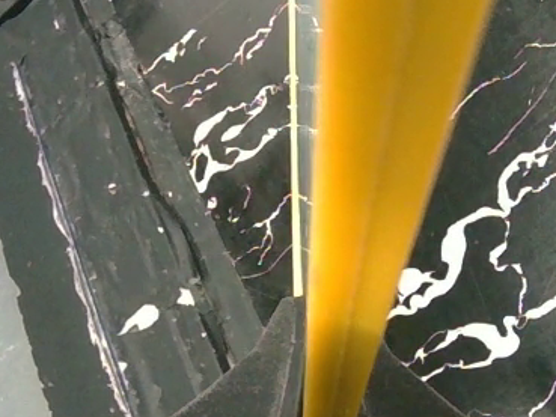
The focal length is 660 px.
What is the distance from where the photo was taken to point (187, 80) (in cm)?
41.1

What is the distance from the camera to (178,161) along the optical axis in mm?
400

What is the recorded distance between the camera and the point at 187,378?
362 millimetres

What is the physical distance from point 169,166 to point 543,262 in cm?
22.6

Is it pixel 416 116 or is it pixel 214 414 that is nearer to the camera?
pixel 416 116

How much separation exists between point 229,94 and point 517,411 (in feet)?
0.78

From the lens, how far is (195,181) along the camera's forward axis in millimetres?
390

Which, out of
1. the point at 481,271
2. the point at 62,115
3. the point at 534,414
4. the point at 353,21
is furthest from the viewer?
the point at 62,115

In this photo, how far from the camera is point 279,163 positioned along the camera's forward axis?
0.36 metres

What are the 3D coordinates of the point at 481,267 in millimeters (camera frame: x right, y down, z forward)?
(93, 27, 292)

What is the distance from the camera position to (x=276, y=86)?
1.234 feet

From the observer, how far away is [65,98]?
0.47 m

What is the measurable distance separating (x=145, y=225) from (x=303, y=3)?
161 millimetres

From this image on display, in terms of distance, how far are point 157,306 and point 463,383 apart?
182 mm

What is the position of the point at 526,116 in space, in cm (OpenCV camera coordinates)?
(11.7, -4.3, 29.8)

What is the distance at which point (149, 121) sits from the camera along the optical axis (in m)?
0.42

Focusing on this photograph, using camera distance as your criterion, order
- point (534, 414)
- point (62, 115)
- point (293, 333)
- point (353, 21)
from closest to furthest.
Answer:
point (353, 21), point (293, 333), point (534, 414), point (62, 115)

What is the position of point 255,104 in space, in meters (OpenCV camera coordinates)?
(-0.012, -0.060, 0.380)

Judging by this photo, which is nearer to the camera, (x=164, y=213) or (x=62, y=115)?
(x=164, y=213)

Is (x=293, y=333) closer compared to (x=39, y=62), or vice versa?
(x=293, y=333)

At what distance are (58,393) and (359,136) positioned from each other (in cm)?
39.6

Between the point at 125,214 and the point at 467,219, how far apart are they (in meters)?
0.21

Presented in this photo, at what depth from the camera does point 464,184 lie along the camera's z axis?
1.001 feet
